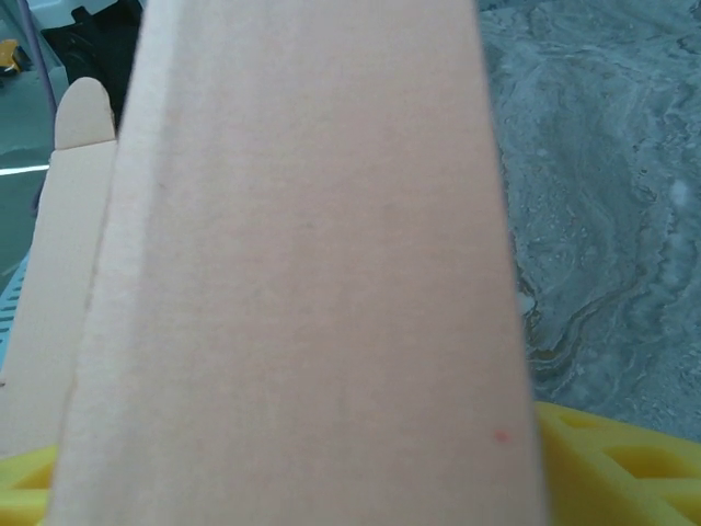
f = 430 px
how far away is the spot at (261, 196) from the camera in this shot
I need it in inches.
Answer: 2.4
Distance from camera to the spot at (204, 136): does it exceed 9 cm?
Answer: no
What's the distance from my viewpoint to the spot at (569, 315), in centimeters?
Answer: 28.6
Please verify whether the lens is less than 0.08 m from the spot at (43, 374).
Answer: no
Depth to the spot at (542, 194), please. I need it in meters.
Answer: 0.365
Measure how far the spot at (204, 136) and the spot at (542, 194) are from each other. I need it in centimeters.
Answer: 35.6
